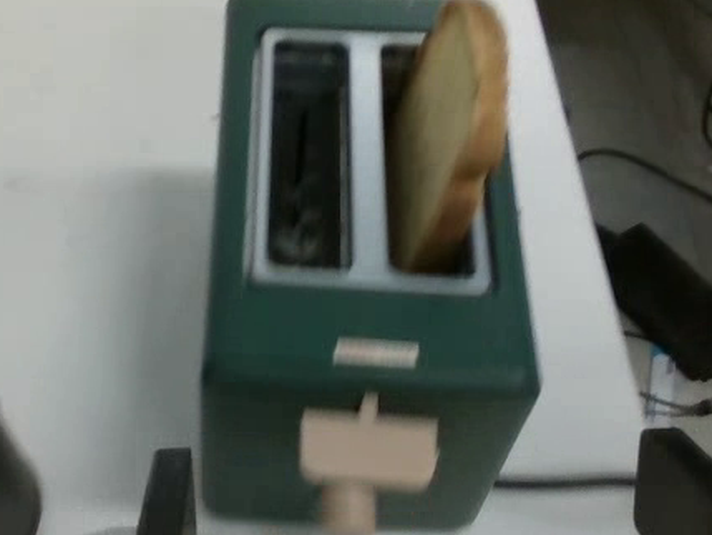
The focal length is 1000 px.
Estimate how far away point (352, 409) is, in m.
0.38
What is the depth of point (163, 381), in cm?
54.4
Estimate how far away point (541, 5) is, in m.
1.60
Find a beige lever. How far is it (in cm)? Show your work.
Pixel: (362, 452)
Opposite edges: (301, 466), (435, 466)
Span in the image = 435 - 301 = 134 px
True span ≈ 4.9 cm
Depth = focal length * true span / span in the image = 1000 * 4.9 / 134 = 36.6 cm
